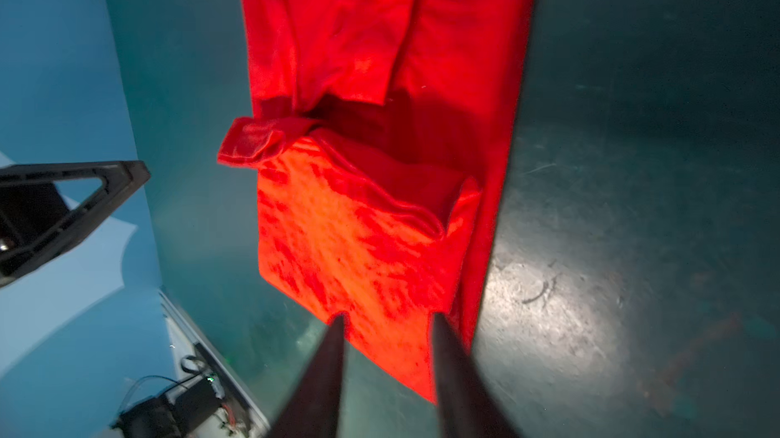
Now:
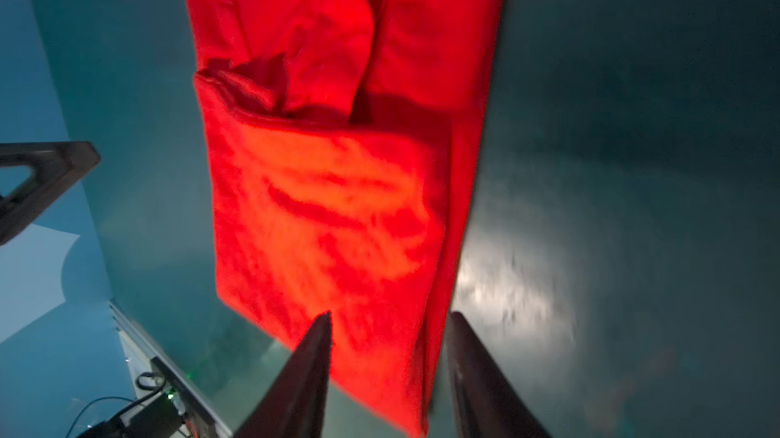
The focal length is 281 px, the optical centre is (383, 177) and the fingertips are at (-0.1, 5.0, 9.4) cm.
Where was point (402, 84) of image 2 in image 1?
[438, 51]
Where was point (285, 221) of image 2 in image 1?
[324, 196]
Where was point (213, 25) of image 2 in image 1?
[263, 17]
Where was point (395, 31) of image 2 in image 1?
[434, 0]
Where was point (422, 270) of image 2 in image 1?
[457, 234]
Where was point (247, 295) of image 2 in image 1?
[287, 271]
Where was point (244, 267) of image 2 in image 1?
[284, 244]
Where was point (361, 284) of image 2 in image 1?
[397, 253]
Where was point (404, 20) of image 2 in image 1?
out of view
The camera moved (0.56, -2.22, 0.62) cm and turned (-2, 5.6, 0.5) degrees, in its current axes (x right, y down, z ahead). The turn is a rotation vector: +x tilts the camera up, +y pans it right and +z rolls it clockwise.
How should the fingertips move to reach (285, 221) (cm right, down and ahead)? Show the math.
Match in image 1: (324, 196)
Lens distortion: small
Without the rotation = (324, 196) rotated by (2, -5.6, -0.5) degrees = (295, 187)
Disparity in y = 187 - 221 = -34 px
Pixels from centre = 187 - 177 = 10 px
Depth = (focal length × move down - pixels from centre × move ahead) / disparity = (281 × (-2.22) - 10 × 0.62) / (-34) = (-623.82 - 6.2) / (-34) = -630.02 / (-34) = 18.5 cm
Right of the camera = (x - centre x) × depth / focal length = (285 - 383) × 18.5 / 281 = -6.5 cm
Down from the camera = (y - centre y) × depth / focal length = (221 - 177) × 18.5 / 281 = 2.9 cm
Offset = (right, down, depth) - fingertips = (-6.5, 2.9, 18.5) - (-0.1, 5.0, 9.4) = (-6.4, -2.1, 9.1) cm
Would the fingertips close on that exact spot? no
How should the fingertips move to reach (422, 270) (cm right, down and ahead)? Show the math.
Match in image 1: (457, 234)
Lens distortion: small
Without the rotation = (457, 234) rotated by (2, -5.6, -0.5) degrees = (428, 222)
Disparity in y = 222 - 270 = -48 px
Pixels from centre = 222 - 177 = 45 px
Depth = (focal length × move down - pixels from centre × move ahead) / disparity = (281 × (-2.22) - 45 × 0.62) / (-48) = (-623.82 - 27.9) / (-48) = -651.72 / (-48) = 13.6 cm
Right of the camera ≈ 1.8 cm
Down from the camera ≈ 4.2 cm
Offset = (right, down, depth) - fingertips = (1.8, 4.2, 13.6) - (-0.1, 5.0, 9.4) = (1.9, -0.8, 4.2) cm
Would the fingertips close on that exact spot? no
